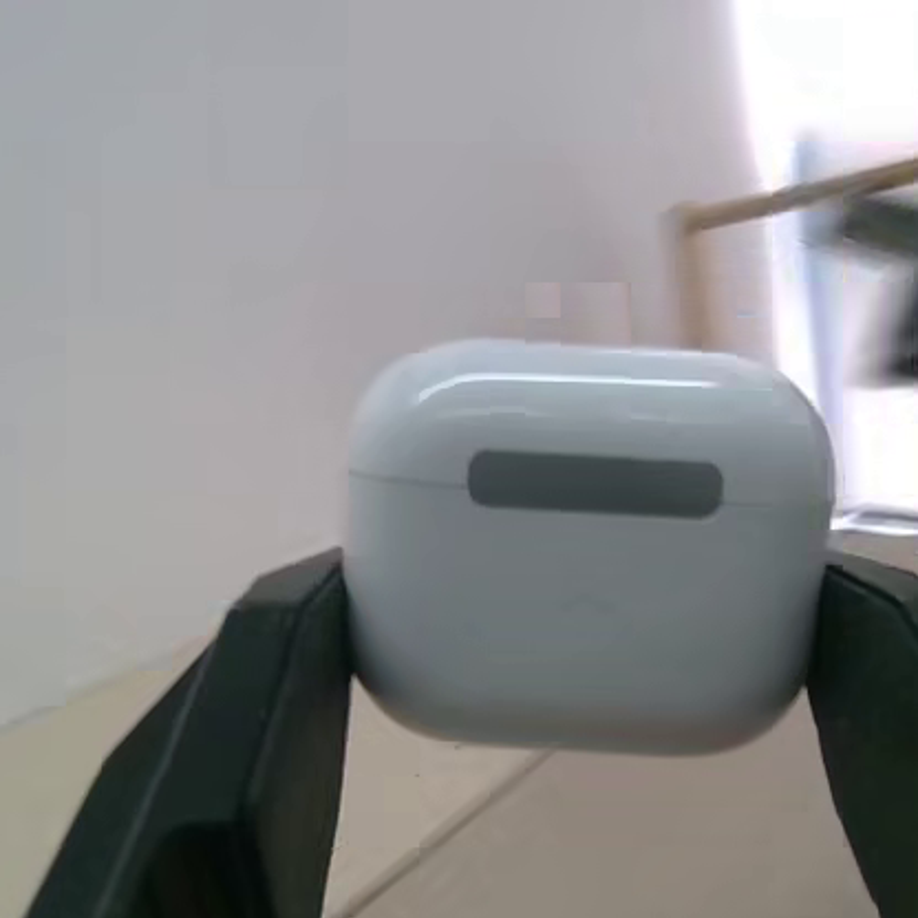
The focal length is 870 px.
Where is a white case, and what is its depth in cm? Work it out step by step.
Location: (590, 528)
Edge pixels: (348, 532), (824, 562)
Span in pixels = sqrt((824 - 348)^2 + (562 - 532)^2) = 477 px
Real span: about 4.7 cm
Depth = focal length * real span / span in pixels = 870 * 4.7 / 477 = 8.6 cm
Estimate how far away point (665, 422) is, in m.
0.083
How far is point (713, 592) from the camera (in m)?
0.085
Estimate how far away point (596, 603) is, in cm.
8.7
